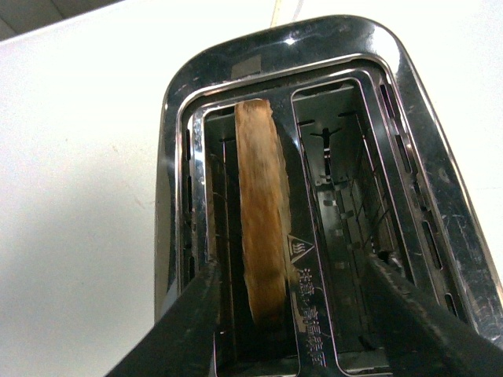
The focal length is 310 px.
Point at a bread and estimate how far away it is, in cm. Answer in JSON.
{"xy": [262, 228], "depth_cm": 12.6}
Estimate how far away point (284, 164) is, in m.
0.164
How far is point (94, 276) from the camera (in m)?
0.380
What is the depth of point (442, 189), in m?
0.140
